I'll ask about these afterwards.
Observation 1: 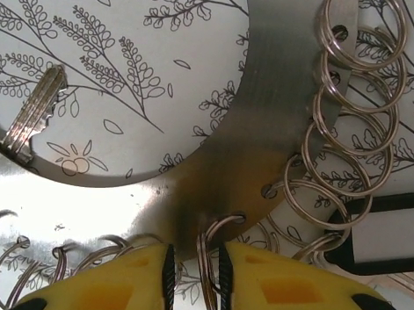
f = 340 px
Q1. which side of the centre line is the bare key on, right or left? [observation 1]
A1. left

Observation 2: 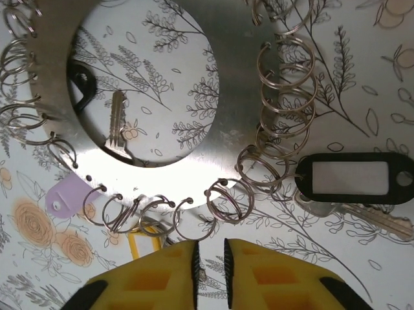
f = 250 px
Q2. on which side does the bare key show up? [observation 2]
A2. left

